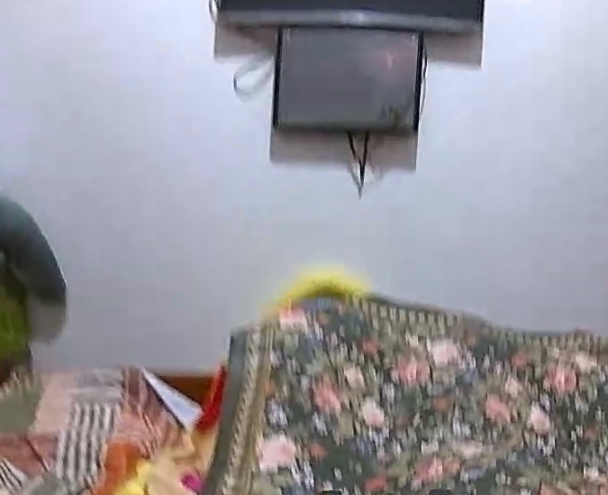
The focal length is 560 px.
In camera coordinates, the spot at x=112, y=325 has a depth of 172 cm.
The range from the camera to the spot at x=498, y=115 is 153 cm.
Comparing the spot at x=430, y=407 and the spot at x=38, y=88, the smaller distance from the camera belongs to the spot at x=430, y=407.
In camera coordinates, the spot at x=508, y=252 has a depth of 160 cm.
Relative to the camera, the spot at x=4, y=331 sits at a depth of 154 cm.
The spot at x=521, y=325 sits 164 cm from the camera.
